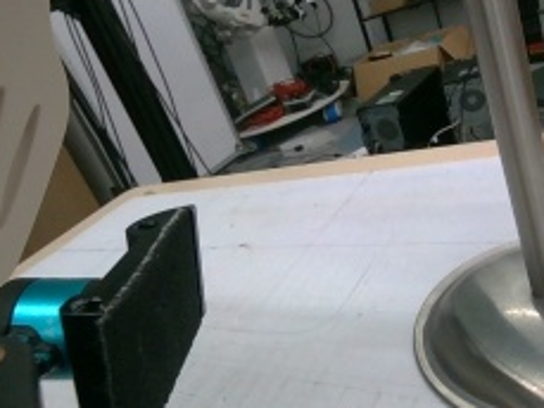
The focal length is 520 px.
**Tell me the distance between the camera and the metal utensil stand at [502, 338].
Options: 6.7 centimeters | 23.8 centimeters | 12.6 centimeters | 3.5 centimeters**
23.8 centimeters

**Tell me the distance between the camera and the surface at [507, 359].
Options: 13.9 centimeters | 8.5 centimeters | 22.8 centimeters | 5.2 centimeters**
22.8 centimeters

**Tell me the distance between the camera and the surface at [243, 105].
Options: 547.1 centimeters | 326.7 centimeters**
326.7 centimeters

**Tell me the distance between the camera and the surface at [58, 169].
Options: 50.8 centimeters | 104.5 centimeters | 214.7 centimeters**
214.7 centimeters

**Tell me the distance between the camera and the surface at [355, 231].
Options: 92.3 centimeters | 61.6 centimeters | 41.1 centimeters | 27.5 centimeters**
41.1 centimeters

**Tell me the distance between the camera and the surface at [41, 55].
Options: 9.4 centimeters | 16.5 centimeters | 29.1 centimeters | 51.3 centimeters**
16.5 centimeters

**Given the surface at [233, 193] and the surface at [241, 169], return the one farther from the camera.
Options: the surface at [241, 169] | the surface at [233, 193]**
the surface at [241, 169]

